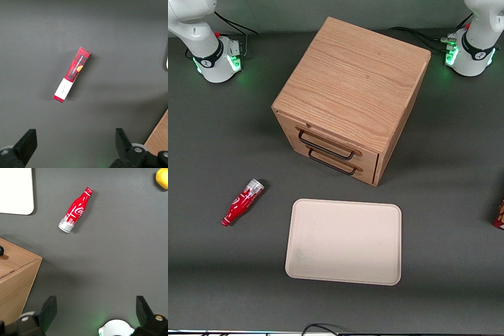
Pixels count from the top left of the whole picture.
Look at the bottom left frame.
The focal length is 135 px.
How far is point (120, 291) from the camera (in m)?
0.633
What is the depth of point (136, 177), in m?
0.508
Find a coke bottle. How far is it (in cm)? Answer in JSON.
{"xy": [75, 210], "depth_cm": 50.1}
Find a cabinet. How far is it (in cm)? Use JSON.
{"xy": [9, 280], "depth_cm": 40.7}
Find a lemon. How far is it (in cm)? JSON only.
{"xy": [166, 178], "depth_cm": 47.1}
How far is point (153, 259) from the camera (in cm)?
58.7
